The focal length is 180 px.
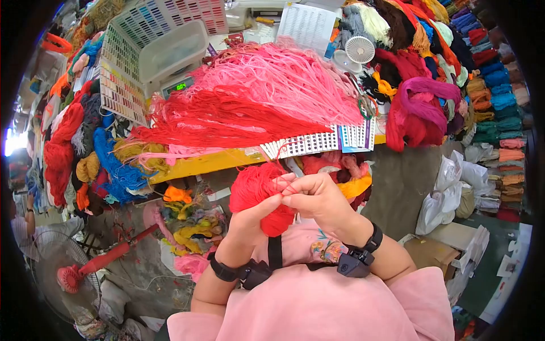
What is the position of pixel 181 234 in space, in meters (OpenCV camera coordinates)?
(-0.603, 0.420, 0.993)

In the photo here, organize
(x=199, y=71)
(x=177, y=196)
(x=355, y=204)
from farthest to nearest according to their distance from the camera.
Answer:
1. (x=355, y=204)
2. (x=177, y=196)
3. (x=199, y=71)

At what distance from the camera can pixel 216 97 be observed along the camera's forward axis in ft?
1.55

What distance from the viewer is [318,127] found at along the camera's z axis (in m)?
0.61

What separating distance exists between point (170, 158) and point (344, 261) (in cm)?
61.1

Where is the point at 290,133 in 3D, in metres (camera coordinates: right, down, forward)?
(0.062, -0.129, 0.603)

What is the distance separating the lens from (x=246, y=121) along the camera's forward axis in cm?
55.1

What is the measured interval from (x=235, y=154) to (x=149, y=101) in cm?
44.5

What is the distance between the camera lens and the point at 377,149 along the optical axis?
133.2 centimetres

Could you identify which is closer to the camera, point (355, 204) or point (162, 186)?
point (162, 186)

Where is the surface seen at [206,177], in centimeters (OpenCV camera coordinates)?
(-46.0, 4.6, 114.8)

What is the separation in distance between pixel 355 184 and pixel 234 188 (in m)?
0.85

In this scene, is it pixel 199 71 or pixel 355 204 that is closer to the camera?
pixel 199 71

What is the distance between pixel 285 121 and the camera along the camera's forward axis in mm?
568

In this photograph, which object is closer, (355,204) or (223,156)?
(223,156)

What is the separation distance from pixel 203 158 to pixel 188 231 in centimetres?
66.5

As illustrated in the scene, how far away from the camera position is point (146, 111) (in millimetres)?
523

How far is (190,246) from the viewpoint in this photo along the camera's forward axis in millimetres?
1030

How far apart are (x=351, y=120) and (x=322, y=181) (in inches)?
20.25

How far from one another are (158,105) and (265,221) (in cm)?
59.9

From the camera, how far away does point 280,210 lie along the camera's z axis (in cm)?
24.7

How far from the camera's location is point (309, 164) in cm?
109.9

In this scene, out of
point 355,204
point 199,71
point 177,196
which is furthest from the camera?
point 355,204
